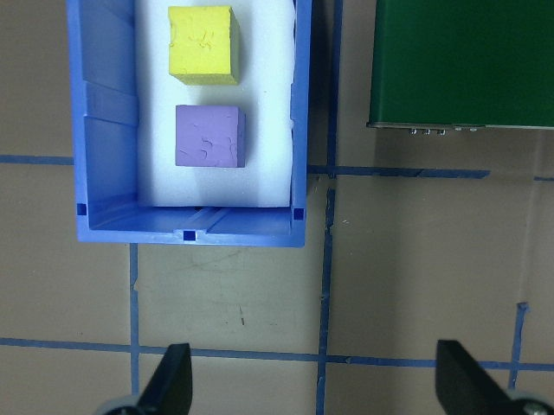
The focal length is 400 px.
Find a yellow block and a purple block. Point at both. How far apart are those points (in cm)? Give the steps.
Yellow block: at (203, 44), depth ≈ 37.4 cm
Purple block: at (209, 135), depth ≈ 38.5 cm
Difference across the image ≈ 8.3 cm
Depth difference = 38.5 - 37.4 = 1.1 cm
Total distance = √(difference across the image² + depth difference²) = √(8.3² + 1.1²) = 8.4 cm
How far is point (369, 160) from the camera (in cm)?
47.3
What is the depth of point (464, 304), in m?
0.491
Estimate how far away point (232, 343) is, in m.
0.514
